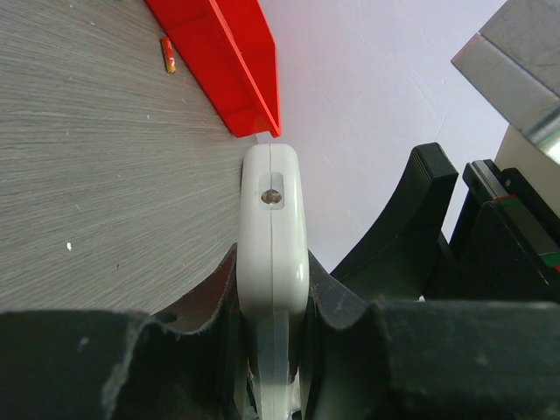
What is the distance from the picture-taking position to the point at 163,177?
35.4 centimetres

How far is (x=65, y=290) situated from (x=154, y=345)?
8.72 inches

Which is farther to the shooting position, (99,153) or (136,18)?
(136,18)

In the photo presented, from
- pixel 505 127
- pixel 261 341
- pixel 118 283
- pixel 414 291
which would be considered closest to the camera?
pixel 261 341

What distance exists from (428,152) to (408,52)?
0.63 meters

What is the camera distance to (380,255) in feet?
0.52

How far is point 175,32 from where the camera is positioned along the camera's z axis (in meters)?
0.42

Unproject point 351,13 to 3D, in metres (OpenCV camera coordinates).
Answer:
(0.140, -0.393, 0.675)

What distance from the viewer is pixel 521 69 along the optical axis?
77 millimetres

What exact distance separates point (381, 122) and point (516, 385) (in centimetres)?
72.2

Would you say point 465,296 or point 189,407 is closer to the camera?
point 189,407

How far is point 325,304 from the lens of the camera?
0.08m

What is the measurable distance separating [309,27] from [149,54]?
42.9cm

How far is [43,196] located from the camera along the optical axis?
0.22 metres

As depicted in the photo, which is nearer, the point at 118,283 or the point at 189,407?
the point at 189,407

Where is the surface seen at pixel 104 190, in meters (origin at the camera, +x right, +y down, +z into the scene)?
(-0.140, -0.017, 0.270)

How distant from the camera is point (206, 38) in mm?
425

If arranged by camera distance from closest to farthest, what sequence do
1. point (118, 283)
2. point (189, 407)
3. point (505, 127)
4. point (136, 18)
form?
point (189, 407) → point (118, 283) → point (136, 18) → point (505, 127)

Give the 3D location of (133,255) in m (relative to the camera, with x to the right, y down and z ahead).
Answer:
(-0.123, 0.036, 0.285)

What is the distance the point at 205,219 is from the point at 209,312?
0.35 meters

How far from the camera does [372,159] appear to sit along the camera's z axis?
0.72 metres

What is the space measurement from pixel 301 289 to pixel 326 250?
0.71 m

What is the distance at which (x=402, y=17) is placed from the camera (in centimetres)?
65.5
